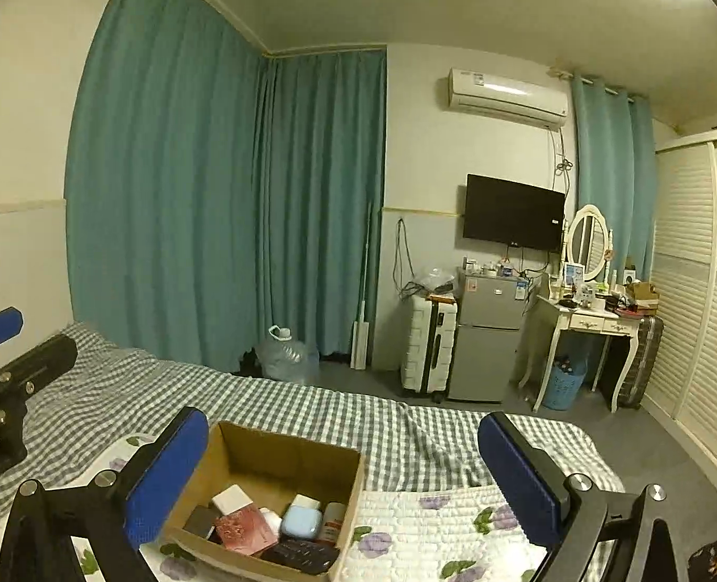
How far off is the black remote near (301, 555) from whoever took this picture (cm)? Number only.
24.7
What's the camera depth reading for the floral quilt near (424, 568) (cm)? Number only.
29.4
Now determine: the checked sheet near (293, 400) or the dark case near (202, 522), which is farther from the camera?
checked sheet
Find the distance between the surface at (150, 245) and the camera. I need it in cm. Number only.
125.4
